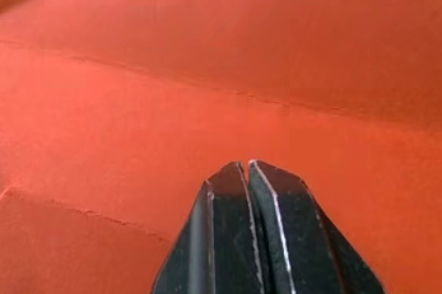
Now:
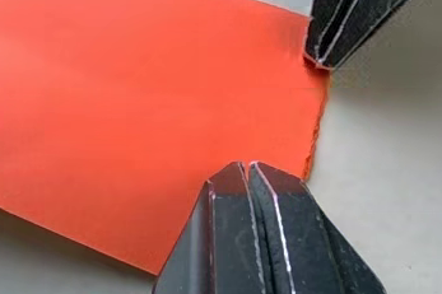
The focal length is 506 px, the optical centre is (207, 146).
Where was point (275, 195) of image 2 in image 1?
on the gripper
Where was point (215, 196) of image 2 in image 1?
on the gripper
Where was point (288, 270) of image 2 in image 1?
on the gripper
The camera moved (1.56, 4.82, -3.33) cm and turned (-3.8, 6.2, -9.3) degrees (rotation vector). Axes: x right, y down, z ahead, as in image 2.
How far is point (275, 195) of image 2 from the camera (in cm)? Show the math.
In image 1: it moves with the camera, so can't triangulate
Estimated depth ≈ 7.4 cm
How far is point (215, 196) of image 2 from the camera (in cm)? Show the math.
In image 1: it moves with the camera, so can't triangulate
Estimated depth ≈ 7.4 cm
